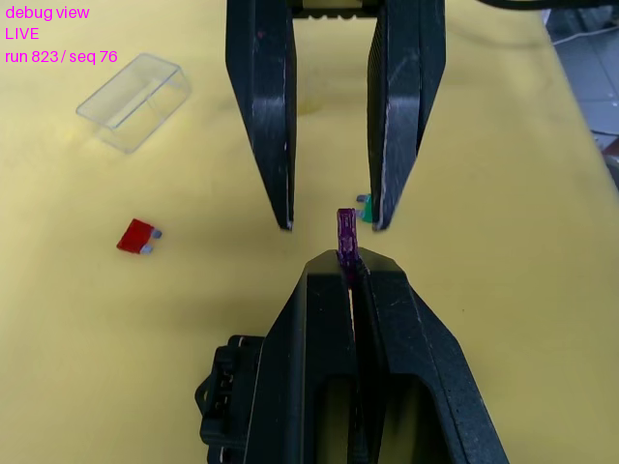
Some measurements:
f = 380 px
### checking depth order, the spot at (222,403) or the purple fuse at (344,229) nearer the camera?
The purple fuse at (344,229).

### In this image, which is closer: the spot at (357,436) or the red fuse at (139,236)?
The spot at (357,436).

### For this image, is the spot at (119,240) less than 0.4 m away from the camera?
Yes.

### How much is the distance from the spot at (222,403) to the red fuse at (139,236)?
~0.110 m.

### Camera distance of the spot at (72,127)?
~0.266 m.

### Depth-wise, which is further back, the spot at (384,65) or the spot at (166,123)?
The spot at (166,123).

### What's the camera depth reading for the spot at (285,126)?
~0.090 m.

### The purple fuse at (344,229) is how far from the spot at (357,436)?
~0.043 m.

